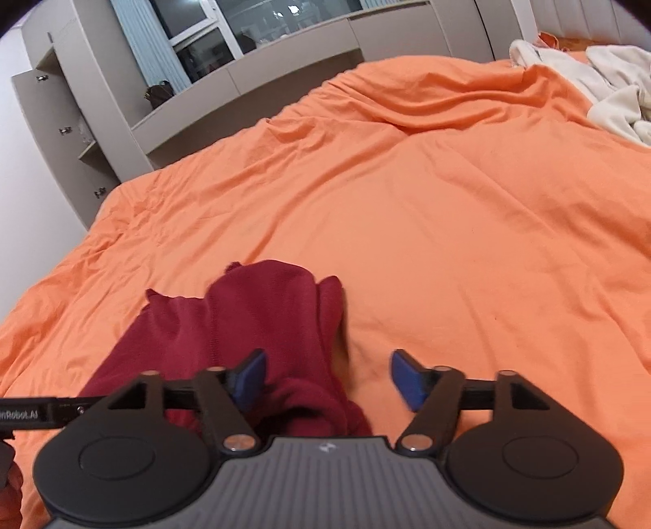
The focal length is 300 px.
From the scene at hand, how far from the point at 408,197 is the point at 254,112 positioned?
1.622 meters

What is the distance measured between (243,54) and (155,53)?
679 mm

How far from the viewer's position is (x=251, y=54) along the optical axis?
3.925ft

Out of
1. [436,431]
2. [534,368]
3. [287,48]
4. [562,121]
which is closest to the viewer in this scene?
[436,431]

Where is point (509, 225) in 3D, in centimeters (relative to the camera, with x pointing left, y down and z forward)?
(-16.9, -5.4, 24.5)

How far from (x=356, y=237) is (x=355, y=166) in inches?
9.24

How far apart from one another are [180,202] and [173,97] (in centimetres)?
104.8

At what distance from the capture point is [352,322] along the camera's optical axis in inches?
9.04

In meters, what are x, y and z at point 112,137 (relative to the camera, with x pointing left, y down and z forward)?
(1.363, -0.912, 1.359)

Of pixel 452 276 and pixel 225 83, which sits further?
pixel 225 83

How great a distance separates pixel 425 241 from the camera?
0.274m

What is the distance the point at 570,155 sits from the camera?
23.5 cm

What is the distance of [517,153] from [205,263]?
458 mm

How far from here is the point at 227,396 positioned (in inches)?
3.02

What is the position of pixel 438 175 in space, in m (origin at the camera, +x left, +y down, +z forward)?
(-0.141, -0.140, 0.358)

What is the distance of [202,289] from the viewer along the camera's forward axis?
1.236 ft

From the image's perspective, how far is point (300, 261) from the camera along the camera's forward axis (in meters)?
0.332

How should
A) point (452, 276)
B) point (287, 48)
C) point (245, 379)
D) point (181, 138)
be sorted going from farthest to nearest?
point (181, 138) → point (287, 48) → point (452, 276) → point (245, 379)

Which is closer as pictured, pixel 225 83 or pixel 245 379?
pixel 245 379

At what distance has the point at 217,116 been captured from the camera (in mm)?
1541

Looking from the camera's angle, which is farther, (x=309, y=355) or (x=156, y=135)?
(x=156, y=135)

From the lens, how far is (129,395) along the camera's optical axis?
7.1 cm

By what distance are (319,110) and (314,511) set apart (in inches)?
29.72
